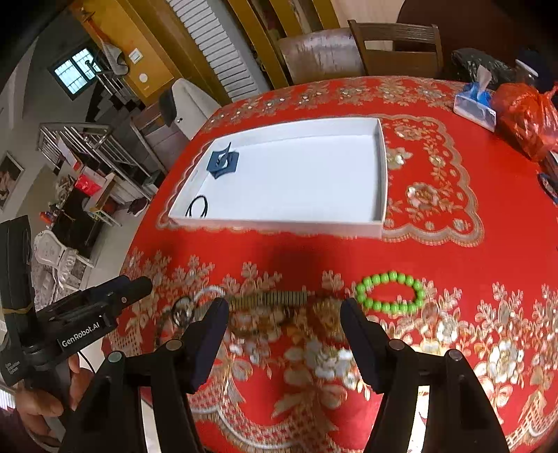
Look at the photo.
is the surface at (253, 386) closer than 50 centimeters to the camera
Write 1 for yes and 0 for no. 1
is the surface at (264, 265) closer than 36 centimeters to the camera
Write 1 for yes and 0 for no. 1
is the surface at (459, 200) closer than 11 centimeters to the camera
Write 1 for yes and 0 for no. 0
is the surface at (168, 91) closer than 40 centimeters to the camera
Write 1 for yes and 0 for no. 0
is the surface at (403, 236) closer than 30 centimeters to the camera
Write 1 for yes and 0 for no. 1
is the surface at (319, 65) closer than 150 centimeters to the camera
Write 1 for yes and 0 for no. 1
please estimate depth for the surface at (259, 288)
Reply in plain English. Looking through the camera, the surface at (259, 288) is about 25.2 centimeters away.
